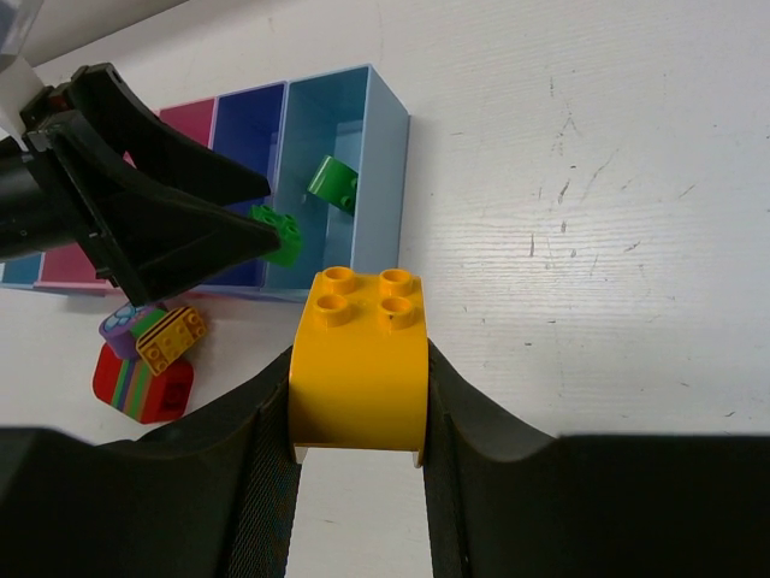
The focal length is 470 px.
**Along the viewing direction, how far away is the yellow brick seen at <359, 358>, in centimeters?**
About 11 centimeters

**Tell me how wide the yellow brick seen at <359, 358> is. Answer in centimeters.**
About 3 centimeters

